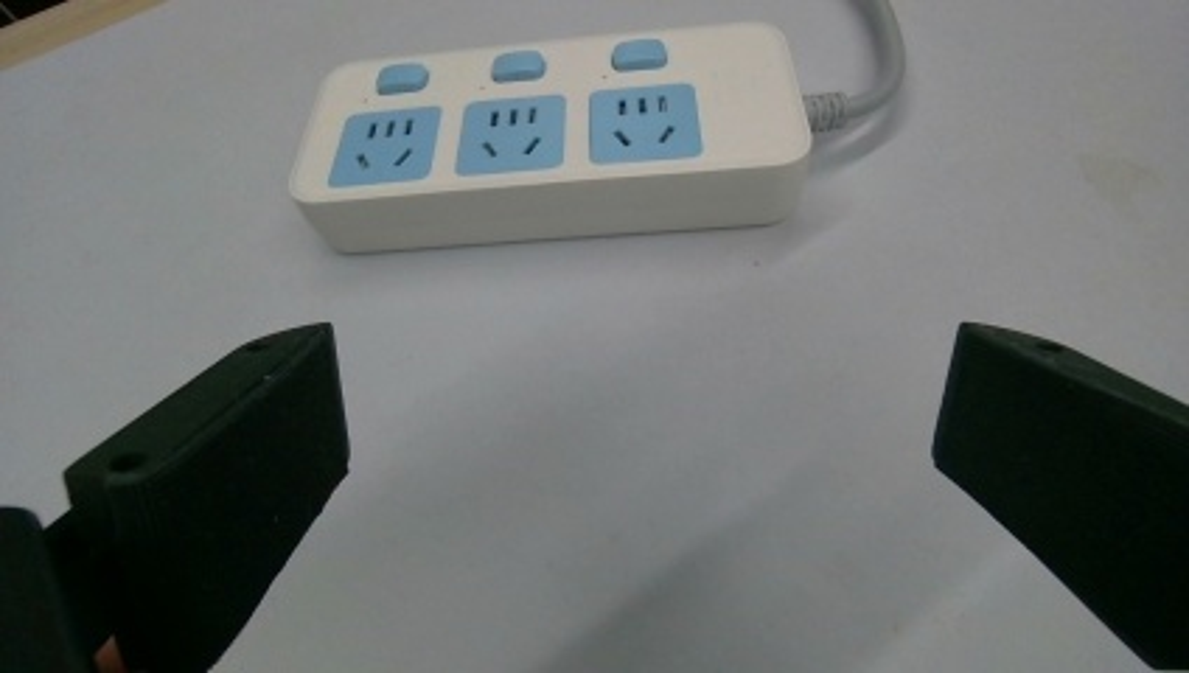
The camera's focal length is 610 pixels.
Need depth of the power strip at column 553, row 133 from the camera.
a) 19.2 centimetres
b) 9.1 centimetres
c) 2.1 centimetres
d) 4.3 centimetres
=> a)
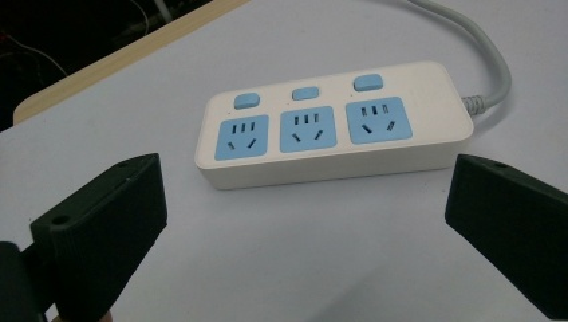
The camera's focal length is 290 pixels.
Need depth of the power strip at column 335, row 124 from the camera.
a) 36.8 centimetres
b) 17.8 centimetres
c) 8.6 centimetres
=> b)
